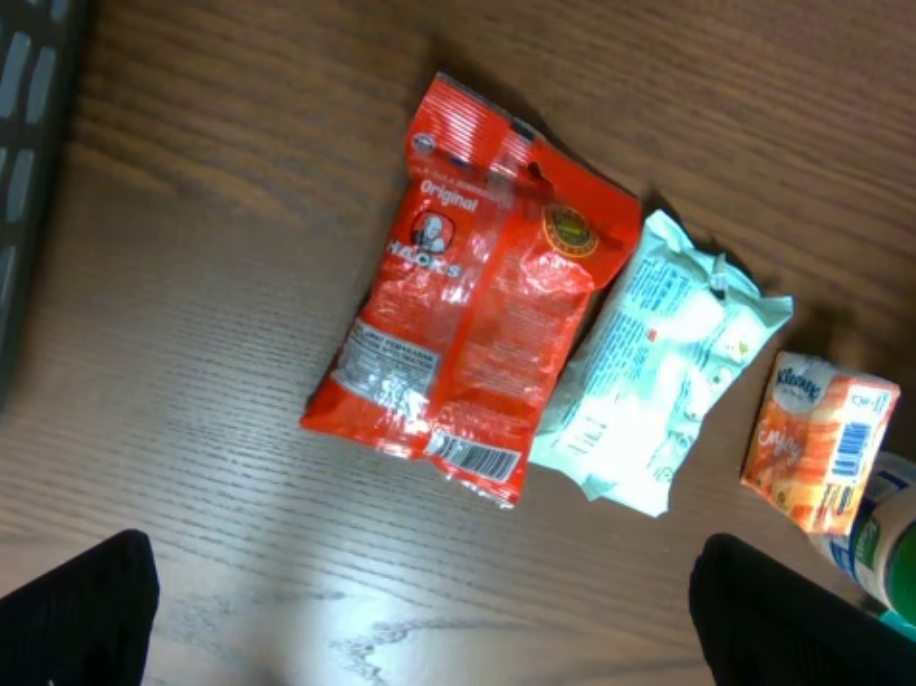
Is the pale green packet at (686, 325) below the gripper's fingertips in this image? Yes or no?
No
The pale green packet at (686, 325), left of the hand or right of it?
right
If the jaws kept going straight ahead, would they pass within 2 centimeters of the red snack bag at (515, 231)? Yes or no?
No
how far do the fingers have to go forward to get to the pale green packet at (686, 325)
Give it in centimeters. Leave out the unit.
18.8
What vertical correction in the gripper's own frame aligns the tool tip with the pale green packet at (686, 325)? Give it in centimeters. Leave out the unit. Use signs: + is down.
4.4
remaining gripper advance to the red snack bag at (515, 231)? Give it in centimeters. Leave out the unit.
18.4
